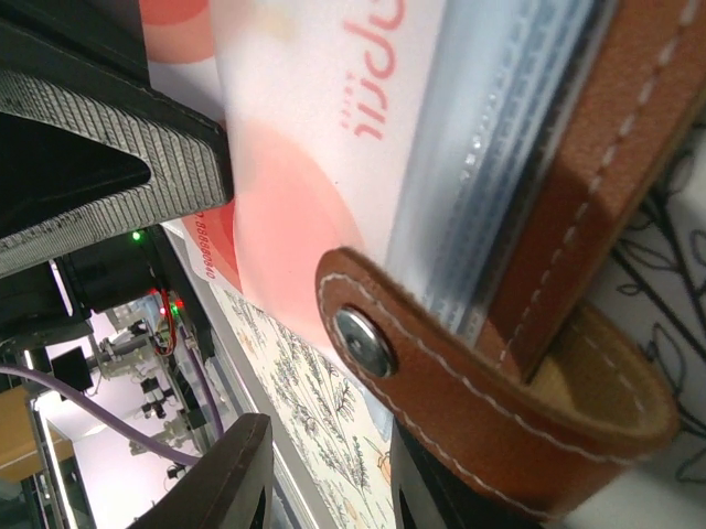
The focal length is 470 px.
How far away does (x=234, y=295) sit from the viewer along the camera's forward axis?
0.741 ft

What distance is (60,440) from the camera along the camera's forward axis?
332.0cm

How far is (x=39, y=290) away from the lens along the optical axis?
310 millimetres

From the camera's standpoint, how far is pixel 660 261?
4.5cm

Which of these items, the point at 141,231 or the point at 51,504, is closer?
the point at 141,231

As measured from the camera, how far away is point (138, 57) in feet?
0.294

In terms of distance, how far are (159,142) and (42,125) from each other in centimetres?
3.7

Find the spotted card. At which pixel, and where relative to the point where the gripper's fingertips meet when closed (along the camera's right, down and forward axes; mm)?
(301, 165), offset (-6, -51, -17)

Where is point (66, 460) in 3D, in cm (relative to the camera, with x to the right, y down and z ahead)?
(-207.0, 141.4, 328.0)

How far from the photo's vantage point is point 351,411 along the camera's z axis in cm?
13.8

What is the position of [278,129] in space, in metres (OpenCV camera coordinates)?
(-0.012, -0.022, 0.078)

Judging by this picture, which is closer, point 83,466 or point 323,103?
point 323,103

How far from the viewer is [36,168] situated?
0.100 metres

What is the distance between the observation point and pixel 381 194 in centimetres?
6.6

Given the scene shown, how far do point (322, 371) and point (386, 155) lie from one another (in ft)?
0.328

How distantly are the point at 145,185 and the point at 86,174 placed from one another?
0.055ft

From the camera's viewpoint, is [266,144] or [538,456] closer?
[538,456]

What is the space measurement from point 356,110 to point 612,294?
3.8 cm
